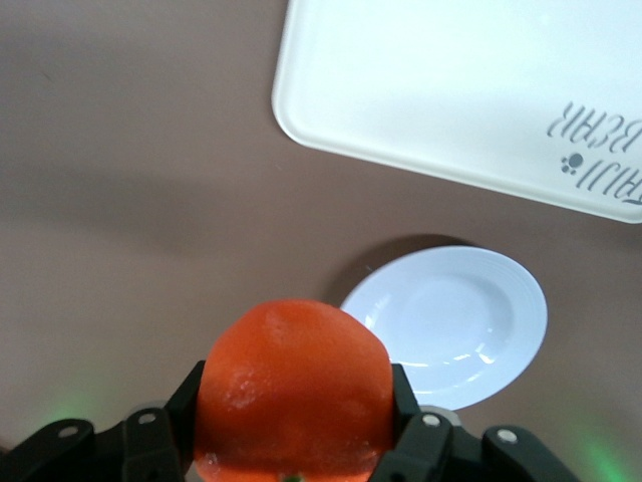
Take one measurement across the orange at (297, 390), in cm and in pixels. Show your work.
Physical size ≈ 6.3 cm
Endpoints: (200, 390), (391, 390)
Size in pixels = 391 - 200 = 191 px
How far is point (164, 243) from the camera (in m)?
0.366
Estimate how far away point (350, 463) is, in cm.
11.6
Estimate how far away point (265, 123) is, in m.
0.320
